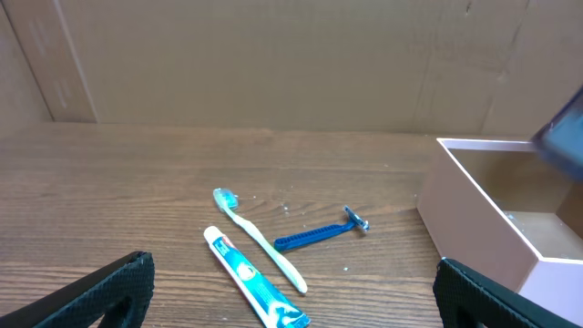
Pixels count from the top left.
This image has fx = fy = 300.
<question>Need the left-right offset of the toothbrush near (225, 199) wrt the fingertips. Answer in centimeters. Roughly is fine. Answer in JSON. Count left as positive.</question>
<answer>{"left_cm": 9}</answer>
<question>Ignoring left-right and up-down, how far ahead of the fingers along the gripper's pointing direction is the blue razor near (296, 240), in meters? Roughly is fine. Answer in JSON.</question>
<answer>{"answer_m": 0.19}</answer>
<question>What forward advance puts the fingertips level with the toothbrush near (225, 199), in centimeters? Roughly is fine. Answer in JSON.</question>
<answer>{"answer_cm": 25}</answer>
